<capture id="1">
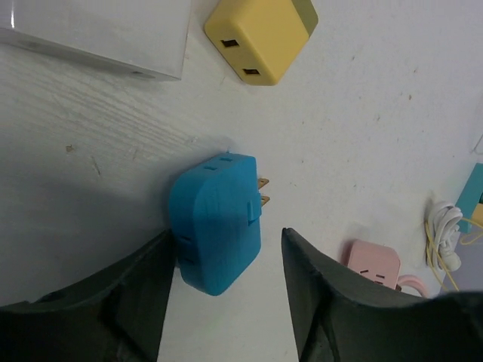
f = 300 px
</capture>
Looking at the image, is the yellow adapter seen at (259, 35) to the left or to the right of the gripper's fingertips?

right

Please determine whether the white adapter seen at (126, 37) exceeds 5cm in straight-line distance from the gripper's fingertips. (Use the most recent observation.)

yes

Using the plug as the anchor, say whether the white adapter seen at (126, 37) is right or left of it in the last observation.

left

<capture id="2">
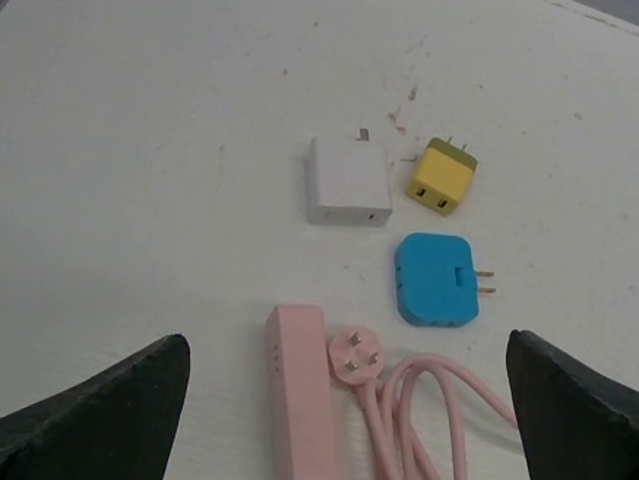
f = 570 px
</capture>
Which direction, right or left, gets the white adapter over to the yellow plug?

right

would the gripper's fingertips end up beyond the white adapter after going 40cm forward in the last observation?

yes

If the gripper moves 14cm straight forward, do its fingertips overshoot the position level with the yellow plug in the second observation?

no

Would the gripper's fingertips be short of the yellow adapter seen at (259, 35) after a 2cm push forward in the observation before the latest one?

yes

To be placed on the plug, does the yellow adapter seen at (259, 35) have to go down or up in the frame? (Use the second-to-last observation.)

down

